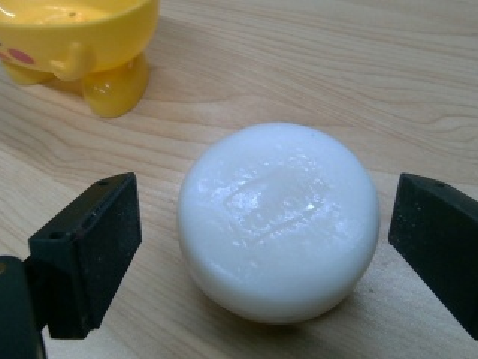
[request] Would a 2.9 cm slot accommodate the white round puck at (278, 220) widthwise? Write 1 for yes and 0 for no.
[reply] 0
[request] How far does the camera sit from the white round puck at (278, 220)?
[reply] 9.7 cm
